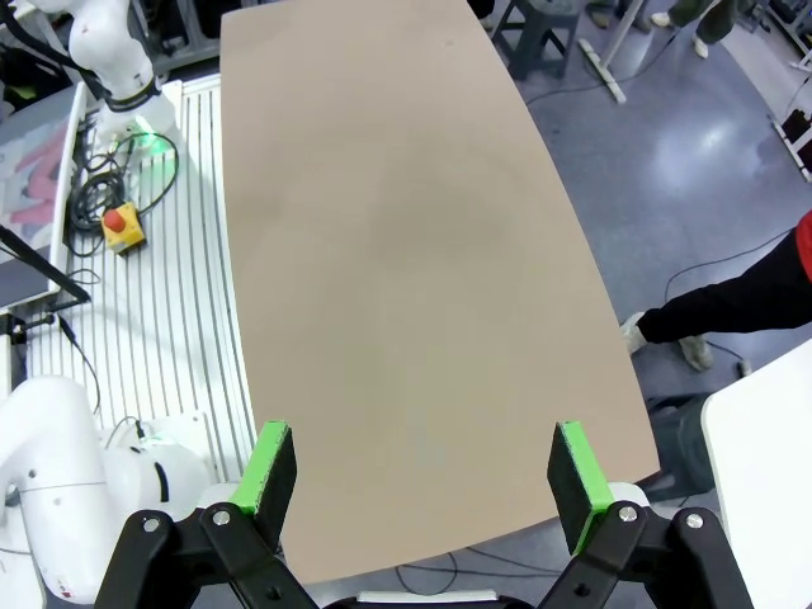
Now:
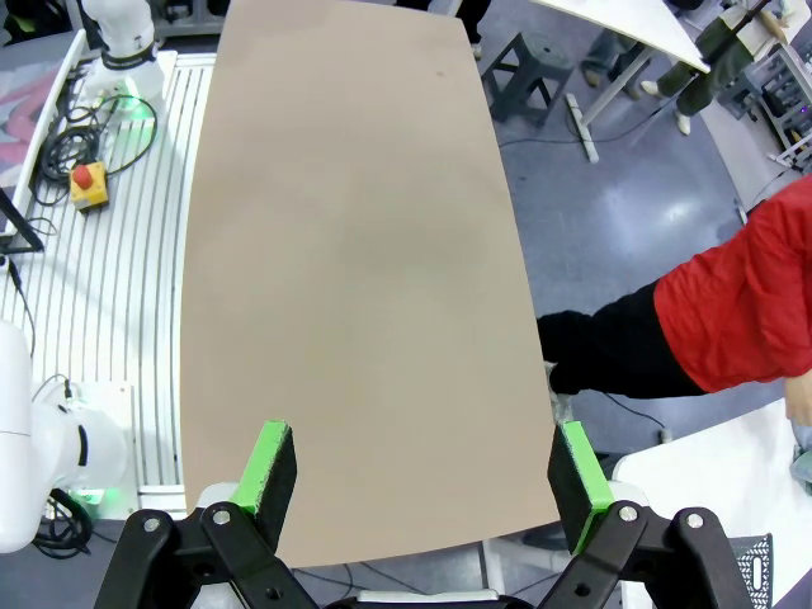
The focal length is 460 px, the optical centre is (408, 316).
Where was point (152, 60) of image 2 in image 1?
[158, 93]
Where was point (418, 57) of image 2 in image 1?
[422, 32]
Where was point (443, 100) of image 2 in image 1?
[457, 68]
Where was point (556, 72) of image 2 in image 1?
[563, 21]
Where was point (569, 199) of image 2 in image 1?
[605, 145]
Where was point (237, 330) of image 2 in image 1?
[299, 338]
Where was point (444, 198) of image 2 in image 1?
[481, 165]
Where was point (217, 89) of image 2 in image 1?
[229, 106]
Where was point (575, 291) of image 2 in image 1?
[631, 234]
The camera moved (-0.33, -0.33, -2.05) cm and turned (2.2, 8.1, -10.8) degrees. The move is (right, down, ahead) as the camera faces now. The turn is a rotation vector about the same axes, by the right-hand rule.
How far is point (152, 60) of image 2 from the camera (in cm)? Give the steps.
Same point in image 1: (158, 93)
Lens distortion: too large to triangulate
Depth ~ 79.0 cm
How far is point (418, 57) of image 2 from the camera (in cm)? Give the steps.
Same point in image 1: (422, 32)
Lens distortion: too large to triangulate
Depth ~ 94.4 cm
